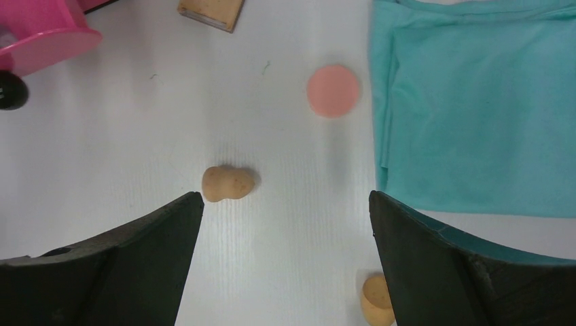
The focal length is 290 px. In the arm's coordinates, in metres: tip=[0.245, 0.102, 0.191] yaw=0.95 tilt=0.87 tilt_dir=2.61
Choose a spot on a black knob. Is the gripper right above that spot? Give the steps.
Black knob: at (13, 86)
Going straight down, the gripper lands at: (302, 175)
Offset right in the picture: about -0.214 m
Offset up in the picture: about 0.074 m
Picture right, in the arm's axes = (cos(yaw), sin(yaw)) = (cos(0.95), sin(0.95)) = (0.582, 0.813)
Picture up, in the arm's axes = (-sin(yaw), cos(yaw)) = (-0.813, 0.582)
Move = offset right * picture right + offset up * picture up = -0.214 * (0.582, 0.813) + 0.074 * (-0.813, 0.582) = (-0.185, -0.131) m
New position = tip + move = (0.245, 0.102) + (-0.185, -0.131) = (0.060, -0.029) m
Length of the move = sqrt((-0.185)^2 + (-0.131)^2) = 0.227 m
Lined up (within 0.02 m)? 0.227 >= 0.02, so no
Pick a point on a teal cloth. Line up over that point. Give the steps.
Teal cloth: at (473, 60)
Going straight down, the gripper lands at: (302, 175)
Offset right in the picture: about 0.169 m
Offset up in the picture: about 0.116 m
Picture right, in the arm's axes = (cos(yaw), sin(yaw)) = (cos(0.95), sin(0.95)) = (0.582, 0.813)
Picture up, in the arm's axes = (-sin(yaw), cos(yaw)) = (-0.813, 0.582)
Move = offset right * picture right + offset up * picture up = 0.169 * (0.582, 0.813) + 0.116 * (-0.813, 0.582) = (0.004, 0.205) m
New position = tip + move = (0.245, 0.102) + (0.004, 0.205) = (0.249, 0.307) m
Length of the move = sqrt(0.004^2 + 0.205^2) = 0.205 m
Lined up already (within 0.02 m)? 0.205 >= 0.02, so no
